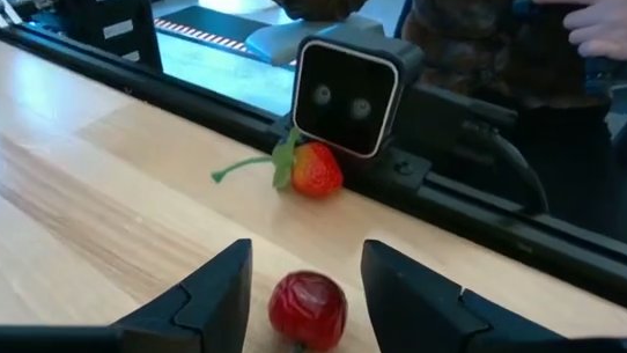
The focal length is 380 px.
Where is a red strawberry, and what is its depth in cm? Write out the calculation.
Position in the image: (316, 179)
Opposite edges: (317, 142), (317, 197)
Apparent span = 197 − 142 = 55 px
Actual span ≈ 2.3 cm
Depth = focal length × actual span / apparent span = 380 × 2.3 / 55 = 15.9 cm
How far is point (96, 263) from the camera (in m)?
0.137
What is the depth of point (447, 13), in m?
0.492
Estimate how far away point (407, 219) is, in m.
0.157
